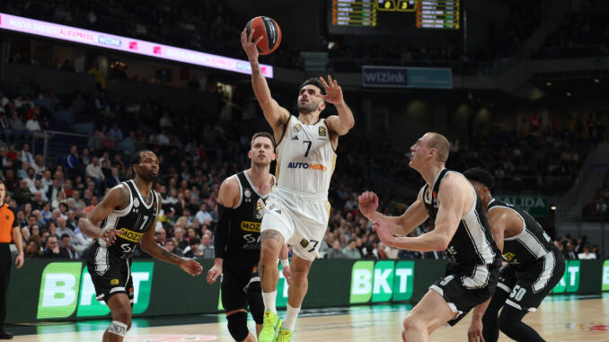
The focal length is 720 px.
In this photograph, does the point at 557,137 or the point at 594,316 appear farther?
the point at 557,137

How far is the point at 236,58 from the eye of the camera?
87.2 feet

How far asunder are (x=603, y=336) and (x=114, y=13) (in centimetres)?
1924

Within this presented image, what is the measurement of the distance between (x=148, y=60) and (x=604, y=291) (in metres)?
16.4

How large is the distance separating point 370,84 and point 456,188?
1013 inches

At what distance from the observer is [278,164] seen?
6574 millimetres

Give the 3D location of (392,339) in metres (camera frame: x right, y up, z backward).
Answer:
(1.24, -2.40, -10.18)

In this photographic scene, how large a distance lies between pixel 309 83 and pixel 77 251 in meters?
8.69

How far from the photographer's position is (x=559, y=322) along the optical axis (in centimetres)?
1288

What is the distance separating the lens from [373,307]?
51.2 ft

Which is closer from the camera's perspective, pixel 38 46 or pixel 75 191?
pixel 75 191

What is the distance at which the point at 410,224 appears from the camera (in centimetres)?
629

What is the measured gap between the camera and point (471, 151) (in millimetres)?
33375

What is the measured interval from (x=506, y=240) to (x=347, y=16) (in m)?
20.1

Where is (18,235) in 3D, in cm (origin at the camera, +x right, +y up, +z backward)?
(-393, -89, -984)

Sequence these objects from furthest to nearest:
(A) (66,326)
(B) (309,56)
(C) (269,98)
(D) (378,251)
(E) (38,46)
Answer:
(B) (309,56)
(E) (38,46)
(D) (378,251)
(A) (66,326)
(C) (269,98)

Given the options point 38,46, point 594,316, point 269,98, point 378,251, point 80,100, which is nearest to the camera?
point 269,98

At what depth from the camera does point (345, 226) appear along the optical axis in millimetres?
19656

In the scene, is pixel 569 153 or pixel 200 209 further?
pixel 569 153

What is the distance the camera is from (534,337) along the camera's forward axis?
6867 millimetres

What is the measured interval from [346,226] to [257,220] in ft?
42.2

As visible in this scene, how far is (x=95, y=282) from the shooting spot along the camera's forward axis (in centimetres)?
658

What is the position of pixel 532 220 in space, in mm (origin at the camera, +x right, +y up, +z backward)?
(2388, -518, -7523)
